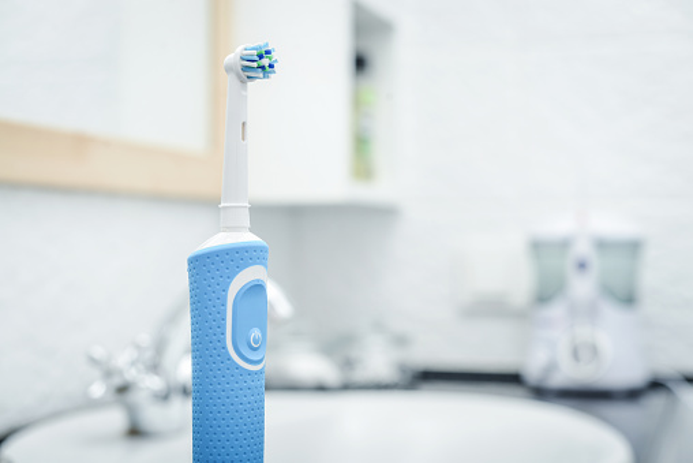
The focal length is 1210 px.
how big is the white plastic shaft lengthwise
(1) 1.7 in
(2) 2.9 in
2
